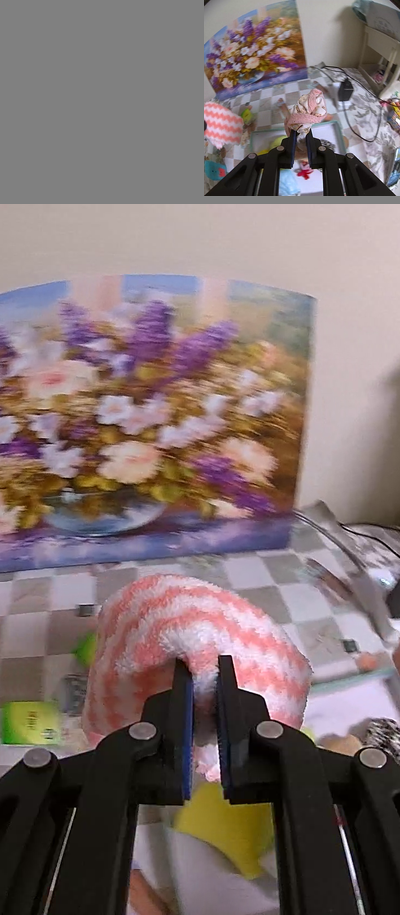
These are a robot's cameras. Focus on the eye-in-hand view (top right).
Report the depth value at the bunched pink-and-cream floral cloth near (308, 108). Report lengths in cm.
The bunched pink-and-cream floral cloth near (308, 108) sits 11.7 centimetres from the camera.
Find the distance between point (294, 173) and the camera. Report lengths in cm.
From the viewpoint of this photo, point (294, 173) is 20.3 centimetres away.
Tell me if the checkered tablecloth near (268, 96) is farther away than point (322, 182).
Yes
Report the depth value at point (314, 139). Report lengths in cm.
The depth of point (314, 139) is 9.2 centimetres.
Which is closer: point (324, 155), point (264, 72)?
The nearer to the camera, of point (324, 155) and point (264, 72), is point (324, 155).
